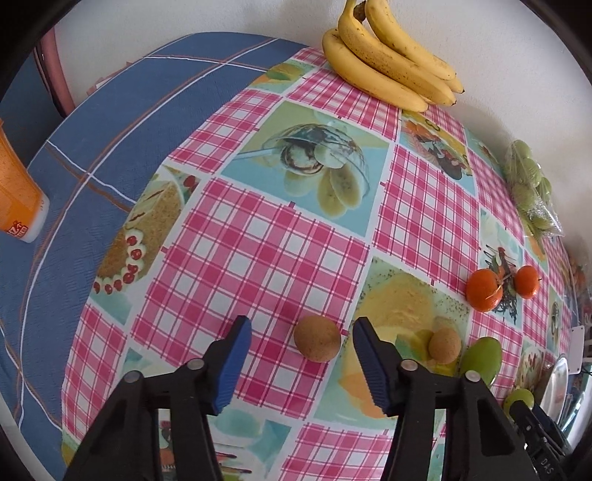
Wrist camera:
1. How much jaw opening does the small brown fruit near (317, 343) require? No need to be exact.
3 centimeters
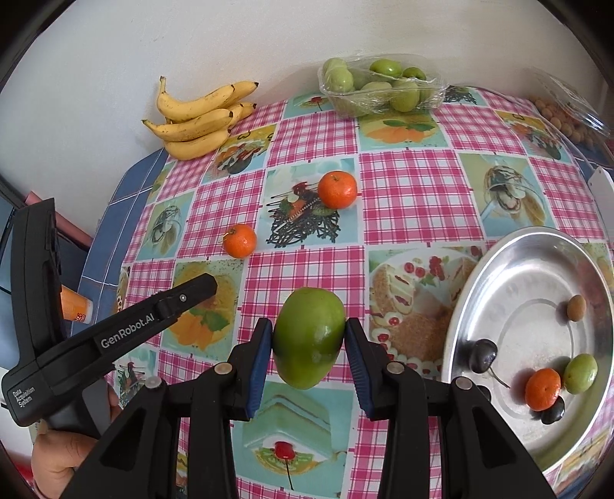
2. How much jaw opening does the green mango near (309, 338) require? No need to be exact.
3 centimeters
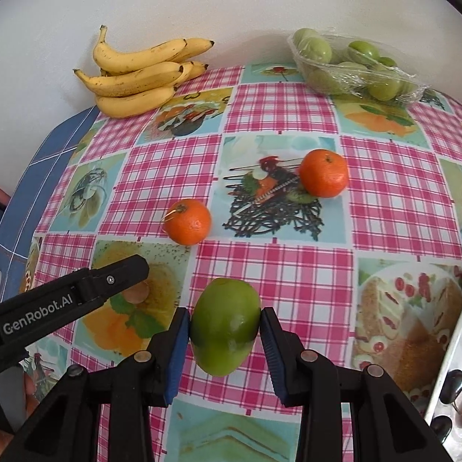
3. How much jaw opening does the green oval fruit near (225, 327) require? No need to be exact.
3 centimeters
